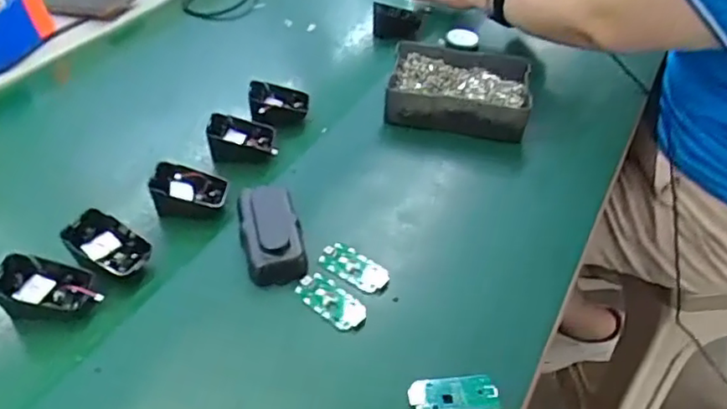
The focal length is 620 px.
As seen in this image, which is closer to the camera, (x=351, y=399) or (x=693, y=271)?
(x=351, y=399)

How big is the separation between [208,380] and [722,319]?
2.538 feet

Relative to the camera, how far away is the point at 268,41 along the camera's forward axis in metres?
0.94

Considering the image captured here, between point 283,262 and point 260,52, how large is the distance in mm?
538

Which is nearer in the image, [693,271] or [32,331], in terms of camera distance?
[32,331]

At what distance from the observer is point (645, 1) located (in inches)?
31.34

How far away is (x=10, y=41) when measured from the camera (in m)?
0.80

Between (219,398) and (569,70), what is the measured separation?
2.026 ft

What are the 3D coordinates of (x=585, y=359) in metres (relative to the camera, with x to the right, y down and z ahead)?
(0.406, 0.282, 1.125)

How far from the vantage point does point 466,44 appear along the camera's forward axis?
0.81 meters

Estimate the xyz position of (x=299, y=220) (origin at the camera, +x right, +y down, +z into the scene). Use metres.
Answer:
(-0.058, 0.014, 0.559)

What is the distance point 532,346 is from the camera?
0.76 meters

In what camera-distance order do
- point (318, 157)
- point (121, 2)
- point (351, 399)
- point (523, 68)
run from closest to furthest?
point (351, 399) < point (318, 157) < point (523, 68) < point (121, 2)

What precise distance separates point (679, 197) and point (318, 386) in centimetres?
58.2

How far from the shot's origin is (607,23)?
802mm

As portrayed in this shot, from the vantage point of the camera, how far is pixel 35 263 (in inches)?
19.85

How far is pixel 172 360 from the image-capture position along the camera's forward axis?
0.46 m

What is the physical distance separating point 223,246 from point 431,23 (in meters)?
0.51

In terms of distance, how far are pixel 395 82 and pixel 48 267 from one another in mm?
409

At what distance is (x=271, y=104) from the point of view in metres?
0.69

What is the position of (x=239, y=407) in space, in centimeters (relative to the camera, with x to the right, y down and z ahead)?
(-9.1, 15.0, 45.5)

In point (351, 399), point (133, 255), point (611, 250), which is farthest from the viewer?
point (611, 250)

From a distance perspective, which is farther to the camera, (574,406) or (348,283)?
(574,406)
